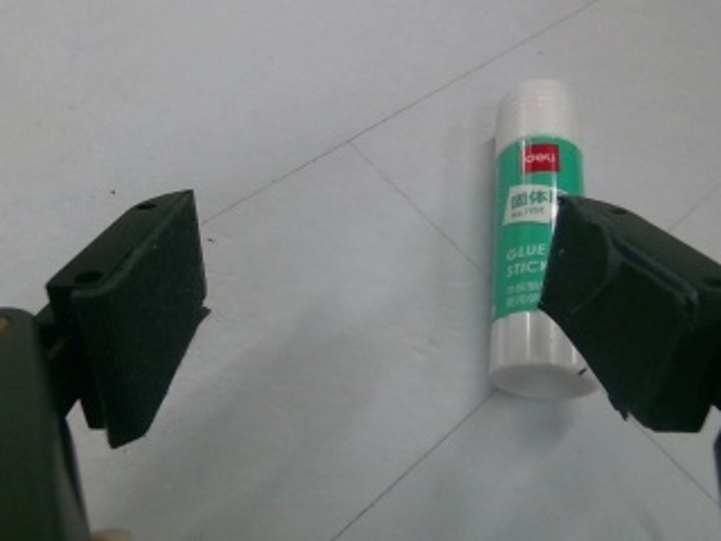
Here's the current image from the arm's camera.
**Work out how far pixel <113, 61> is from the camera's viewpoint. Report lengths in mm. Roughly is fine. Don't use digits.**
one hundred eighty-one millimetres

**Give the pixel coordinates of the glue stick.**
<532, 226>

